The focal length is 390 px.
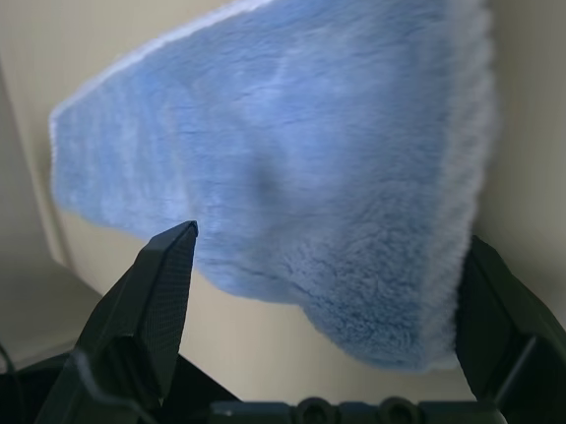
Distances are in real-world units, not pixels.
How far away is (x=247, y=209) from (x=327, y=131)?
0.061 m

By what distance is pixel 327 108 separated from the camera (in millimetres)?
135

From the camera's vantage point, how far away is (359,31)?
0.122 meters

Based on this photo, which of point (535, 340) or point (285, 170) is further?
point (285, 170)

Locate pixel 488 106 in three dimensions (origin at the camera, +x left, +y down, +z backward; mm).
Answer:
(-58, -30, -108)

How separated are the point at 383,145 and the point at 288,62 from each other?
0.051 metres

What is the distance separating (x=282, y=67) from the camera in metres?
0.148

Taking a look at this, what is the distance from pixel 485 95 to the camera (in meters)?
0.108

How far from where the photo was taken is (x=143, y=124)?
24.5cm

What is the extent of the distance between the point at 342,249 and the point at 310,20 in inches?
3.22

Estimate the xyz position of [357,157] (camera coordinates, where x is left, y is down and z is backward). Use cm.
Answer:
(-2.5, -1.8, -13.0)

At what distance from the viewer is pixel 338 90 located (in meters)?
0.131

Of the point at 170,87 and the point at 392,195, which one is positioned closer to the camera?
the point at 392,195

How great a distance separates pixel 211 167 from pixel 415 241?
0.110 m

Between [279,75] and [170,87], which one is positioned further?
[170,87]

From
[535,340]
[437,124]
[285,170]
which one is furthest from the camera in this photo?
[285,170]

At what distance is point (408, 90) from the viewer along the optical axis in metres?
0.116

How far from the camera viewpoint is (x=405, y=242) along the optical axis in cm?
12.3

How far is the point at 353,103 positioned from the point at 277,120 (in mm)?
36

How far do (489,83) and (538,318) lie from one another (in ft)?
0.210

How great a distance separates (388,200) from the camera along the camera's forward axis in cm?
12.5

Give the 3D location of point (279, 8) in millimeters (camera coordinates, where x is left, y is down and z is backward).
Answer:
(1, -76, -143)

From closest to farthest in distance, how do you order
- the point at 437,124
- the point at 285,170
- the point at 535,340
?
the point at 535,340 → the point at 437,124 → the point at 285,170
